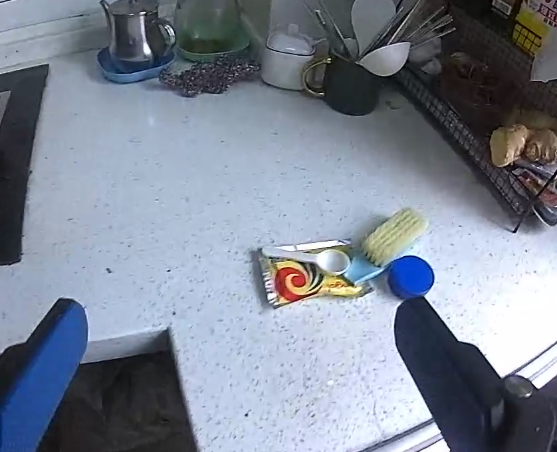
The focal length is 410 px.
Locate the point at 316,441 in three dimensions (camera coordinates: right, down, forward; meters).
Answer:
(0.031, 0.165, 0.278)

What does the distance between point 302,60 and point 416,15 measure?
18.9cm

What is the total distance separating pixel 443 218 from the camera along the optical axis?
17.67 inches

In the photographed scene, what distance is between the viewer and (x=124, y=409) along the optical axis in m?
0.81

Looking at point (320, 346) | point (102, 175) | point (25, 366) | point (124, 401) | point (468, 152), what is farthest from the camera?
point (124, 401)

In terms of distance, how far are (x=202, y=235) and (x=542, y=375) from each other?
374mm

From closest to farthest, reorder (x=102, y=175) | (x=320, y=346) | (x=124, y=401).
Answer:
(x=320, y=346) < (x=102, y=175) < (x=124, y=401)

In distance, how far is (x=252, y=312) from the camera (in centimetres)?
34.5

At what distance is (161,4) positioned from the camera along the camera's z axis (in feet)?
2.03

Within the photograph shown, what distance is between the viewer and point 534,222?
0.46m

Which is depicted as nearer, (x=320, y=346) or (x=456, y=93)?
(x=320, y=346)

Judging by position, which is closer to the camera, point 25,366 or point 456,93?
point 25,366

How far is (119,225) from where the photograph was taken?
1.269ft

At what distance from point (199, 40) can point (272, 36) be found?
0.13 m

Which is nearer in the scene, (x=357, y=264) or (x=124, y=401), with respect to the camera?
(x=357, y=264)

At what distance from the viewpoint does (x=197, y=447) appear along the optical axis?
265 mm

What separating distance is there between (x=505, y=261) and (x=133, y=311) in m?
0.40

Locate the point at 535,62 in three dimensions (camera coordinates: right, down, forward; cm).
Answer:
(30.2, -17.8, 37.2)

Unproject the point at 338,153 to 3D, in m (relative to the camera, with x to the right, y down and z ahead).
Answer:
(0.076, -0.090, 0.501)

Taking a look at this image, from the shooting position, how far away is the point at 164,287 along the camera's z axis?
1.149 feet

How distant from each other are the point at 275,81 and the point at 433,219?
0.31 metres

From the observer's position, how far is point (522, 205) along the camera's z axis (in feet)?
1.44

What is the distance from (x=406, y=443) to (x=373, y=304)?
5.25 inches
